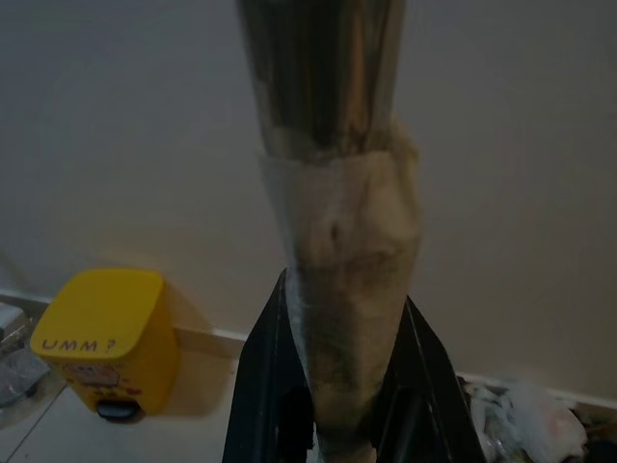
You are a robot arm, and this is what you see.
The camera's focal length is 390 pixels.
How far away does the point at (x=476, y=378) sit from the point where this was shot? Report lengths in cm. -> Roughly 91.8 cm from the viewpoint.
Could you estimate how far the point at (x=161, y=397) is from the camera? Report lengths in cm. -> Looks like 94.7 cm.
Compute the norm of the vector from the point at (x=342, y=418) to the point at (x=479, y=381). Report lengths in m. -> They're about 0.984 m apart.
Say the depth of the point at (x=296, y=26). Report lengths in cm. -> I'd say 5.1 cm.
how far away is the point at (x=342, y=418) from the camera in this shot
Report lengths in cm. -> Maybe 6.9 cm.
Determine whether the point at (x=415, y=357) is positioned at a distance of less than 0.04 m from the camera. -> no
